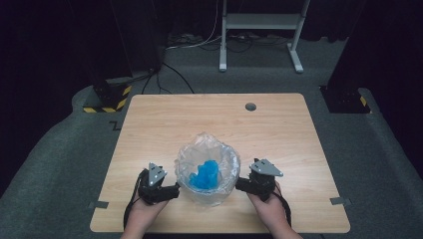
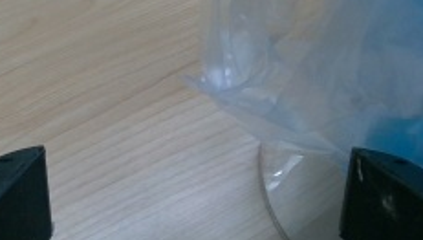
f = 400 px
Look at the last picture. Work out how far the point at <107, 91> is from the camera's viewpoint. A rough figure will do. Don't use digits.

nine inches

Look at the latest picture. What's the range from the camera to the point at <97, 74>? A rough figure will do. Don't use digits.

nine inches

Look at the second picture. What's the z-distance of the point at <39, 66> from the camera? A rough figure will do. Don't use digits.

nine inches

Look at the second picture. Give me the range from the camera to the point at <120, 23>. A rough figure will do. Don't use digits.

ten inches

